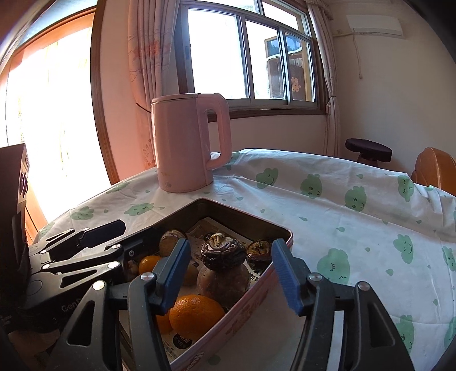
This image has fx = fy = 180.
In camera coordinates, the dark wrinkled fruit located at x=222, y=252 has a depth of 5 in.
